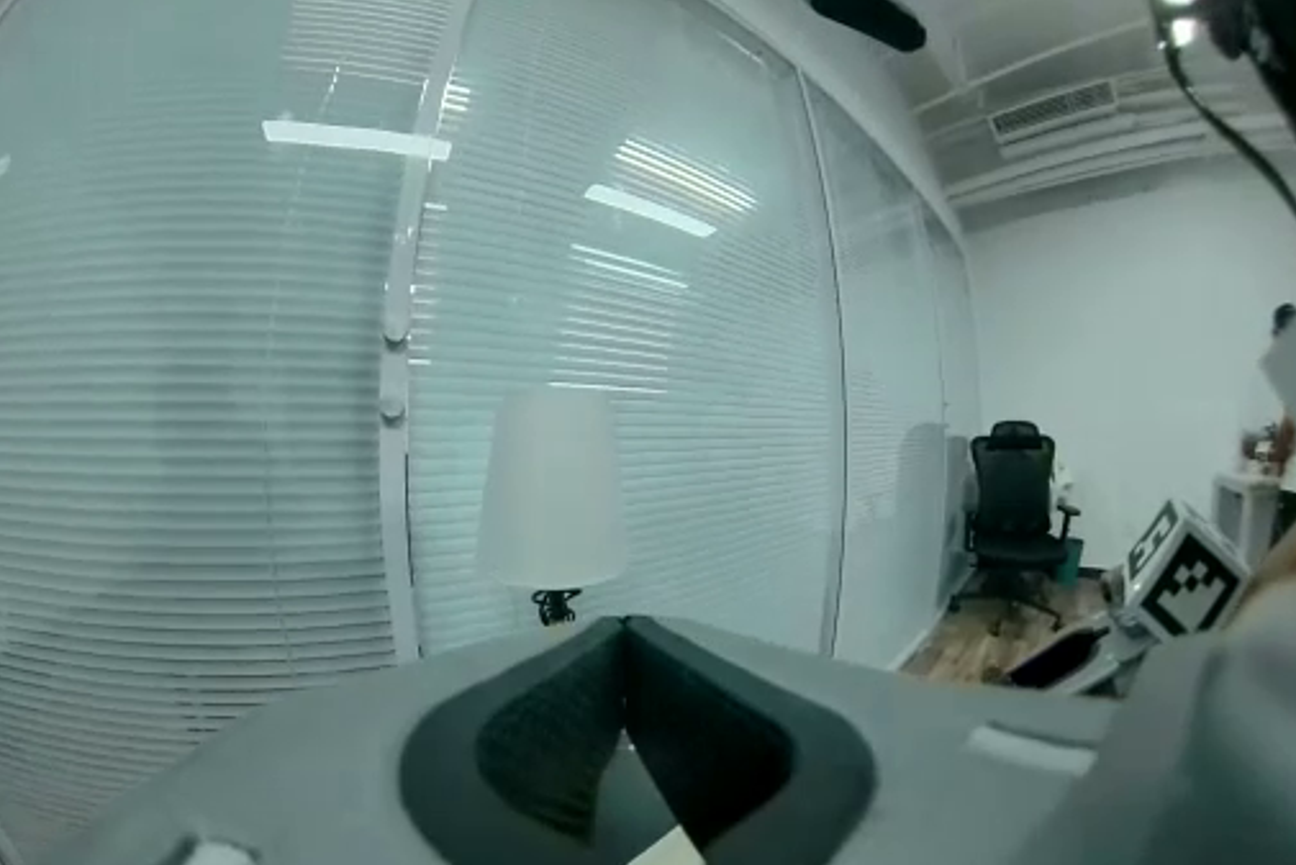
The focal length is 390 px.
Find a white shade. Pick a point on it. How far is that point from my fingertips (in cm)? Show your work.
Where the fingertips would meet: at (649, 612), depth ≈ 11.0 cm
White shade: at (550, 530), depth ≈ 32.4 cm
Ahead = object depth − fingertip depth = 32.4 − 11.0 = 21.4 cm
Right of the fingertips ≈ -7.0 cm
Down from the fingertips ≈ 2.9 cm
Straight-line distance = √(ahead² + right² + down²) = √(21.4² + (-7.0)² + 2.9²) = 22.7 cm
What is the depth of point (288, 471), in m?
0.39
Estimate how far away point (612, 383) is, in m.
0.63
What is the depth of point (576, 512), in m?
0.33
